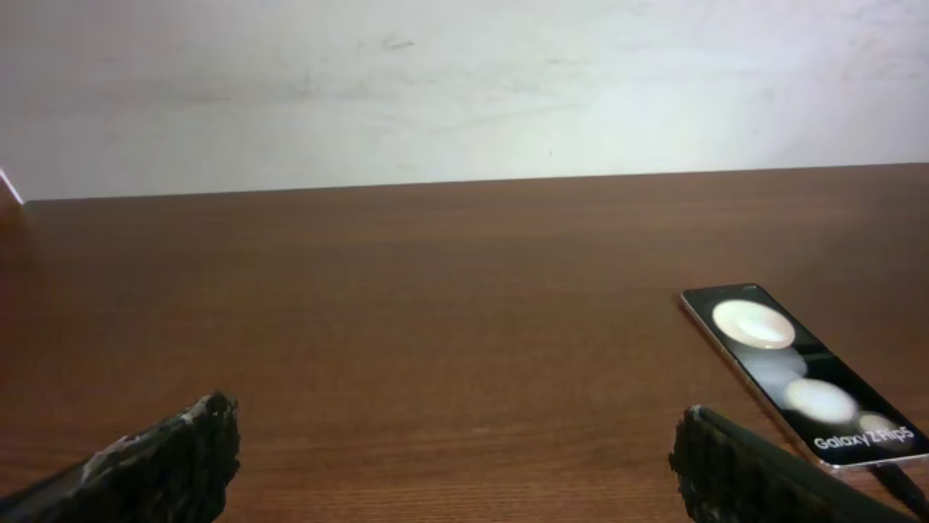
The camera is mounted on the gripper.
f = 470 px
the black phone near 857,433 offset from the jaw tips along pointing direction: 134 mm.
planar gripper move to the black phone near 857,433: Right 233 mm / down 141 mm.
